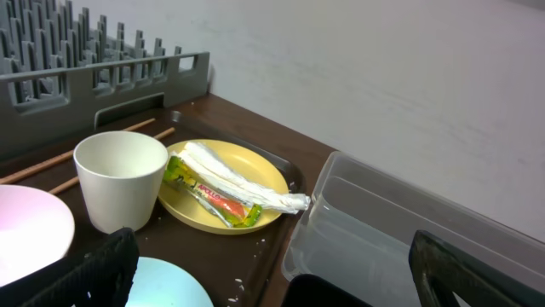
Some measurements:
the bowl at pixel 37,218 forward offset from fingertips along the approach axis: 0.114 m
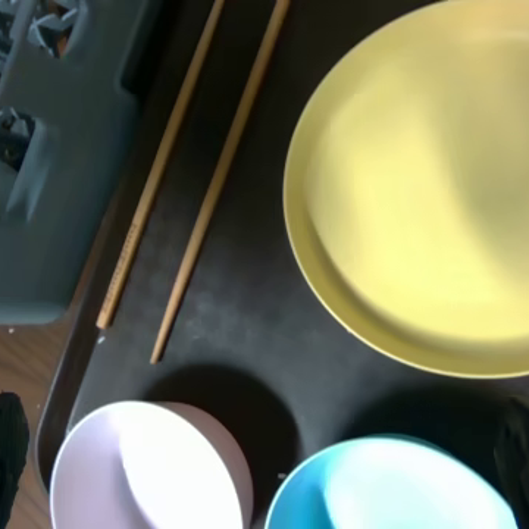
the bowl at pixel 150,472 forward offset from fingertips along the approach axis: 0.143 m
